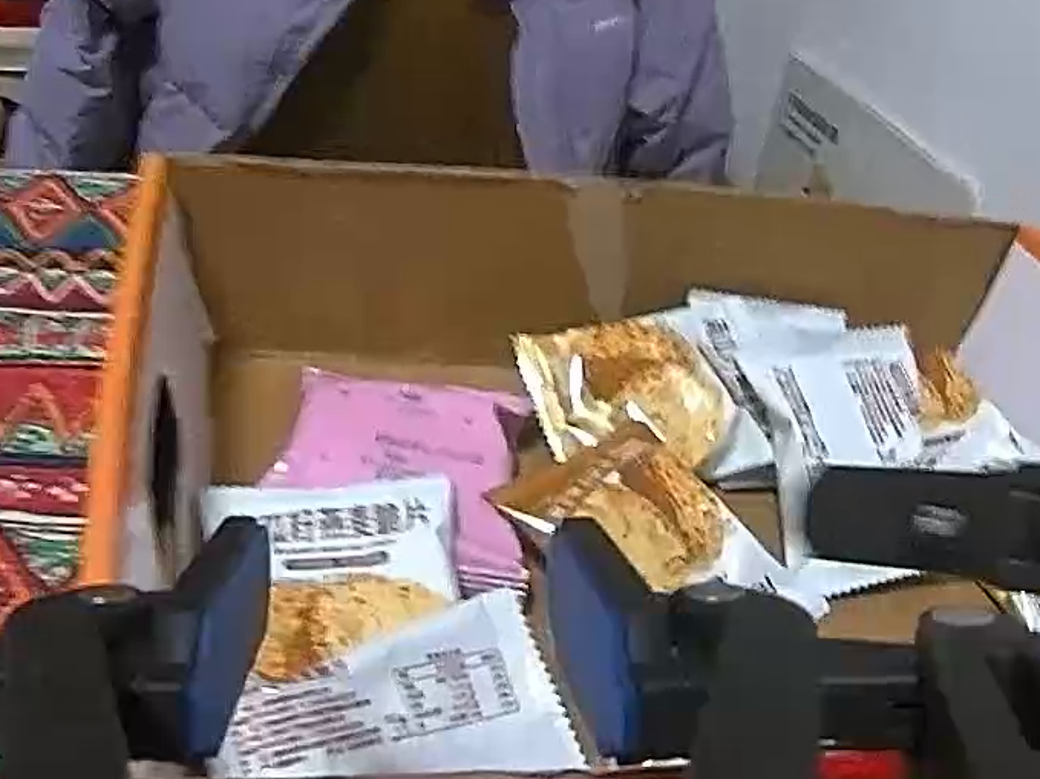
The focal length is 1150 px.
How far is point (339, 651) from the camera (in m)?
0.240
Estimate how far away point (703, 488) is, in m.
0.315
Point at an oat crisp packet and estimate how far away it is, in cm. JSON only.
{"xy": [595, 378], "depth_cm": 34.8}
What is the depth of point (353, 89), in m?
1.100
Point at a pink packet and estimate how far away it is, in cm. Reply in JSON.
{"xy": [357, 427], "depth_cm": 31.5}
